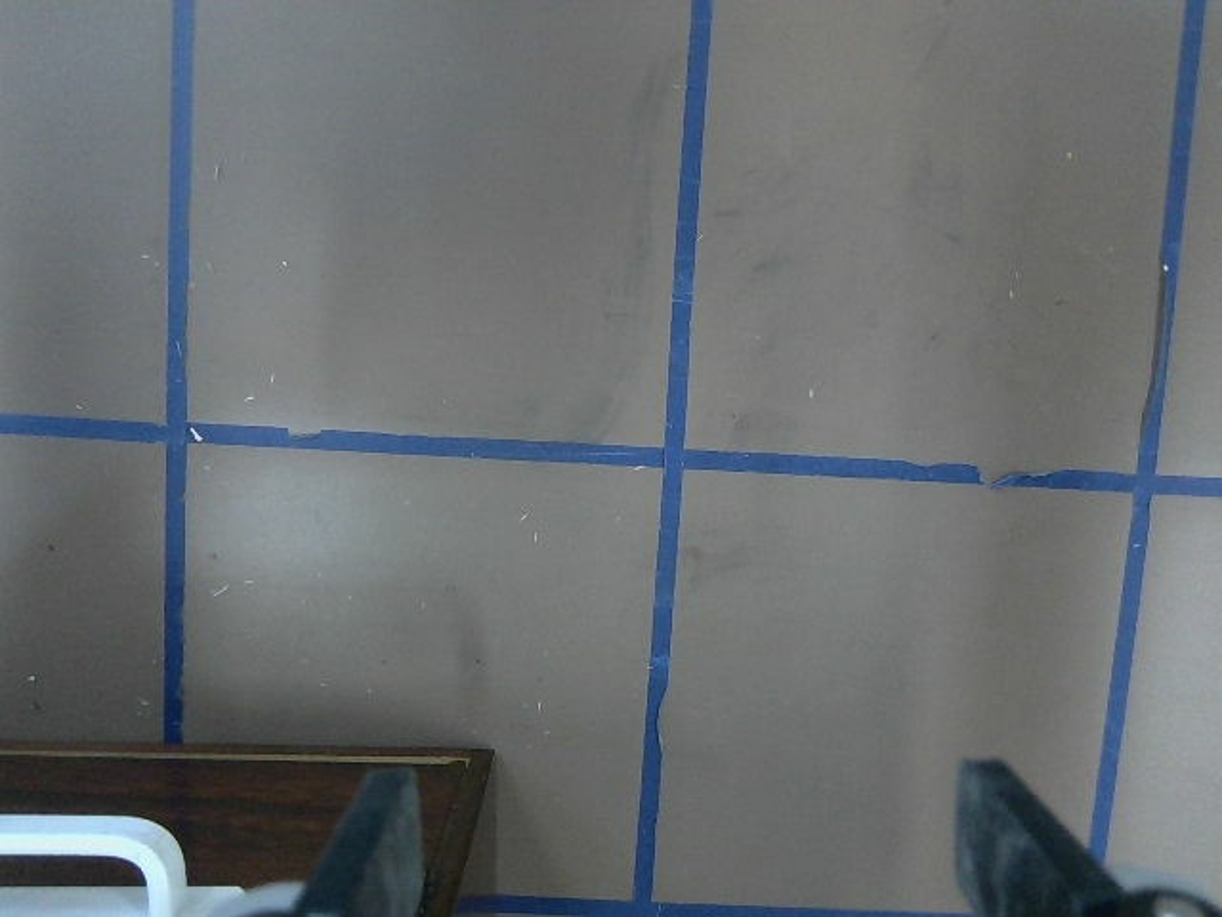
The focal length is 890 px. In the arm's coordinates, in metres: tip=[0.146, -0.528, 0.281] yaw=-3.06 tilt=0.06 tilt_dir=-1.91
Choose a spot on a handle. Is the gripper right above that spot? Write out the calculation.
Handle: at (138, 841)
Going straight down, the gripper lands at: (629, 551)
Gap right in the image ≈ -0.157 m
Gap up in the image ≈ -0.059 m
Image right, in the arm's axes = (cos(yaw), sin(yaw)) = (cos(-3.06), sin(-3.06)) = (-0.997, -0.082)
Image up, in the arm's axes = (-sin(yaw), cos(yaw)) = (0.082, -0.997)
Move = gap right × image right + gap up × image up = -0.157 × (-0.997, -0.082) + (-0.059) × (0.082, -0.997) = (0.152, 0.072) m
Goal = tip + move = (0.146, -0.528) + (0.152, 0.072) = (0.298, -0.456) m
Distance to move = √(0.152² + 0.072²) = 0.168 m
Lined up (within 0.02 m)? 0.168 ≥ 0.02, so no
